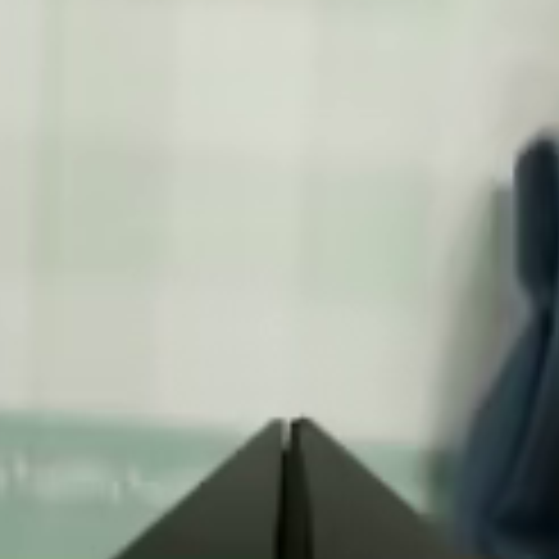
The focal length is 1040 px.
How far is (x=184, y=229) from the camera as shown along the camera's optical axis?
0.329 m

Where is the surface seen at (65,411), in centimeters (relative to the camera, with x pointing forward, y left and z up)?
(33.8, 6.9, -4.3)

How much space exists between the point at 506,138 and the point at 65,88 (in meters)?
0.139

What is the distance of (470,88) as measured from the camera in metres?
0.324

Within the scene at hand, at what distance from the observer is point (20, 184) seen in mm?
325

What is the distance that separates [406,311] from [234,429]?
0.223 ft

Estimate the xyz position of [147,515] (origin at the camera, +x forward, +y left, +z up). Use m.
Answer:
(0.343, 0.043, -0.077)

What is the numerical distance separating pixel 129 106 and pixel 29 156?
0.115 ft

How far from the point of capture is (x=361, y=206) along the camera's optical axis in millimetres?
330

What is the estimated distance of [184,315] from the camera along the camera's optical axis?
0.334 m

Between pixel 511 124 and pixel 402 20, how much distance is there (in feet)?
0.156

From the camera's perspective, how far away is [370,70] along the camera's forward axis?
32.2 centimetres

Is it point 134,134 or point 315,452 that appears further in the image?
point 134,134

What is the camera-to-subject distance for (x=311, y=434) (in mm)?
187

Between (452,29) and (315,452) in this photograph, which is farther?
(452,29)

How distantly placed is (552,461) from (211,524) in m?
0.210

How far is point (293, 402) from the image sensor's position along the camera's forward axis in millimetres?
339

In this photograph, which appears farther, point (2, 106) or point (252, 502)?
point (2, 106)

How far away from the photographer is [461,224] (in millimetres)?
331

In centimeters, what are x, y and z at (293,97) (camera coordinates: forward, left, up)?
(32.3, -0.4, 5.7)
